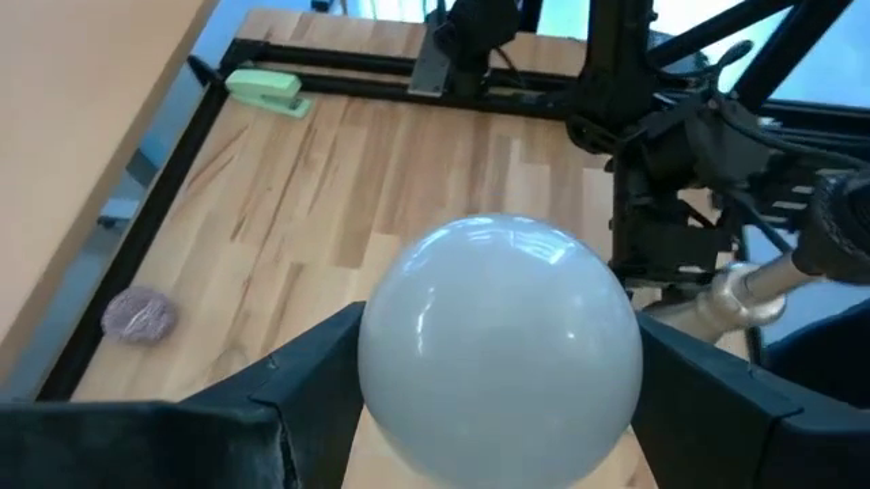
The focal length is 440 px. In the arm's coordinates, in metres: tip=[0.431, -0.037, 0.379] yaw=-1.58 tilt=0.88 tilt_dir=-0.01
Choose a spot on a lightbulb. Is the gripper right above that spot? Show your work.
Lightbulb: pixel (499, 334)
Spot straight below the gripper: (479, 324)
Gap right in the image ≈ 0.001 m
Gap up in the image ≈ -0.013 m
Image right, in the arm's axes = (cos(yaw), sin(yaw)) = (cos(-1.58), sin(-1.58)) = (-0.009, -1.000)
Image up, in the arm's axes = (-sin(yaw), cos(yaw)) = (1.000, -0.009)
Move = gap right × image right + gap up × image up = 0.001 × (-0.009, -1.000) + (-0.013) × (1.000, -0.009) = (-0.013, -0.001) m
Goal = tip + move = (0.431, -0.037) + (-0.013, -0.001) = (0.418, -0.038) m
Length of the move = √((-0.013)² + (-0.001)²) = 0.013 m
Lined up (within 0.02 m)? 0.013 < 0.02, so yes
